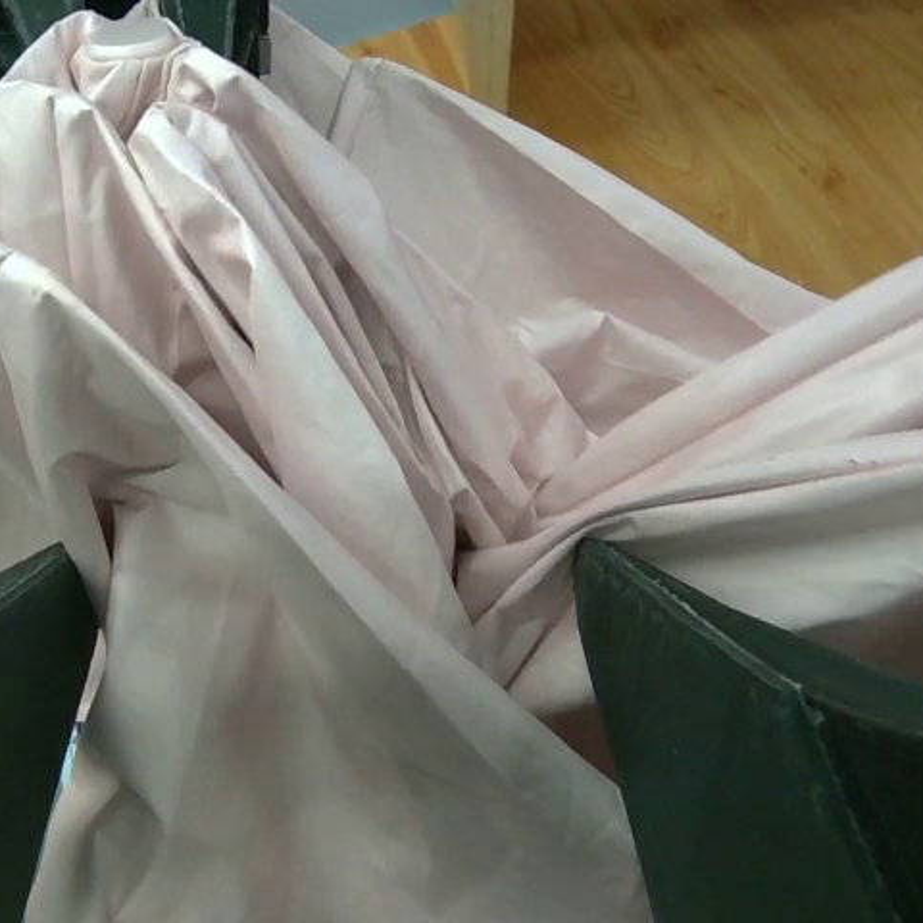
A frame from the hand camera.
Prompt: Is the gripper's aim off the pink fabric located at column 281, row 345 by no more than 2 cm? Return a boolean.
Response: False

